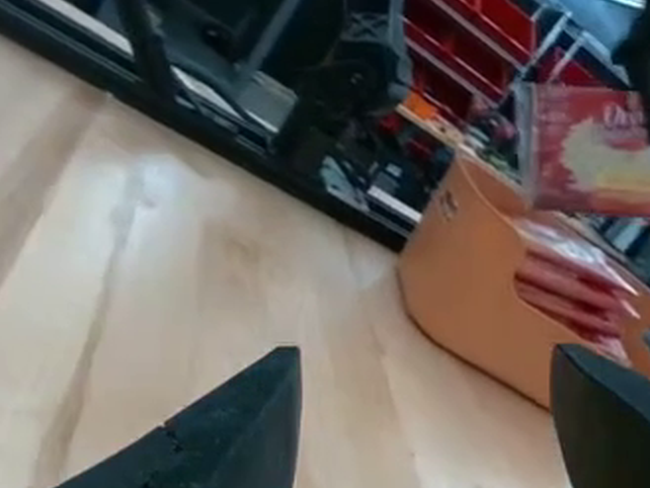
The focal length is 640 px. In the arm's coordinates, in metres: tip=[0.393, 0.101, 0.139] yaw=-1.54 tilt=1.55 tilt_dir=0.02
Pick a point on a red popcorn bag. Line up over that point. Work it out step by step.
Red popcorn bag: pixel (593, 168)
Where the gripper would land: below the picture
Offset right in the picture ~ 0.176 m
Offset up in the picture ~ 0.393 m
Picture right, in the arm's axes = (cos(yaw), sin(yaw)) = (cos(-1.54), sin(-1.54)) = (0.031, -1.000)
Picture up, in the arm's axes = (-sin(yaw), cos(yaw)) = (1.000, 0.031)
Move = offset right * picture right + offset up * picture up = 0.176 * (0.031, -1.000) + 0.393 * (1.000, 0.031) = (0.398, -0.164) m
Goal = tip + move = (0.393, 0.101) + (0.398, -0.164) = (0.791, -0.063) m
Length of the move = sqrt(0.398**2 + (-0.164)**2) = 0.430 m
Already lined up (within 0.02 m)? 0.430 >= 0.02, so no
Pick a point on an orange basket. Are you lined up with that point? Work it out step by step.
Orange basket: pixel (463, 255)
Where the gripper would land: below the picture
Offset right in the picture ~ 0.122 m
Offset up in the picture ~ 0.364 m
Picture right, in the arm's axes = (cos(yaw), sin(yaw)) = (cos(-1.54), sin(-1.54)) = (0.031, -1.000)
Picture up, in the arm's axes = (-sin(yaw), cos(yaw)) = (1.000, 0.031)
Move = offset right * picture right + offset up * picture up = 0.122 * (0.031, -1.000) + 0.364 * (1.000, 0.031) = (0.368, -0.111) m
Goal = tip + move = (0.393, 0.101) + (0.368, -0.111) = (0.761, -0.010) m
Length of the move = sqrt(0.368**2 + (-0.111)**2) = 0.384 m
Lined up (within 0.02 m)? 0.384 >= 0.02, so no
